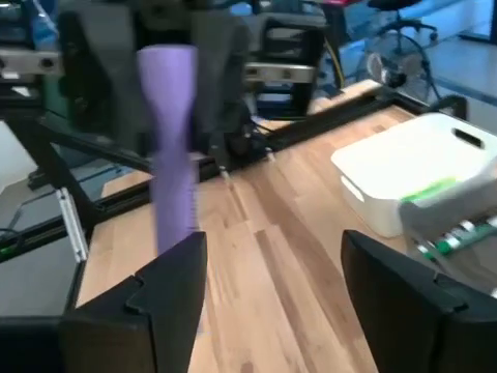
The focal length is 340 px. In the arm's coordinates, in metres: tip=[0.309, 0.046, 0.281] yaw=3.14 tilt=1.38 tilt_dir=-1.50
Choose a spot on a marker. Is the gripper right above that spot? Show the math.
Marker: pixel (171, 155)
Spot straight below the gripper: below the image
Offset right in the image ~ -0.028 m
Offset up in the image ~ 0.024 m
Image right, in the arm's axes = (cos(yaw), sin(yaw)) = (cos(3.14), sin(3.14)) = (-1.000, 0.002)
Image up, in the arm's axes = (-sin(yaw), cos(yaw)) = (-0.002, -1.000)
Move = offset right * image right + offset up * image up = -0.028 * (-1.000, 0.002) + 0.024 * (-0.002, -1.000) = (0.028, -0.024) m
Target = tip + move = (0.309, 0.046) + (0.028, -0.024) = (0.337, 0.022) m
Distance to move = sqrt(0.028**2 + (-0.024)**2) = 0.037 m
Lined up (within 0.02 m)? 0.037 >= 0.02, so no
